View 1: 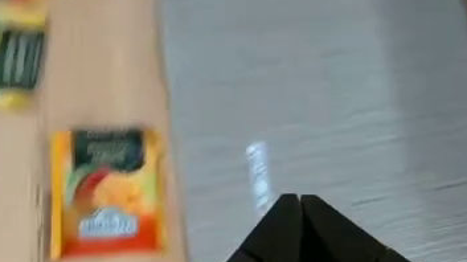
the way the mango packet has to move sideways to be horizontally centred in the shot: right.
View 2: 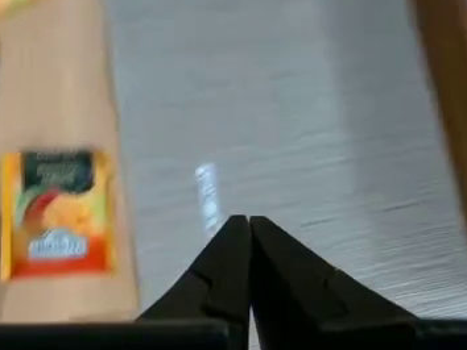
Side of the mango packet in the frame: left.
